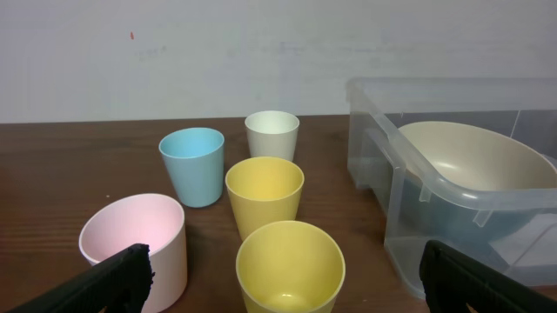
Counting pixel columns from the left edge, does the pink cup near (142,218) come after the middle column? no
Would it be false to say the pink cup near (142,218) is to the left of the yellow cup near (264,179) from the camera's view? no
If this image loads line by line from the bottom up, which of the pink cup near (142,218) or the light blue cup near (192,147) appears on screen first? the pink cup
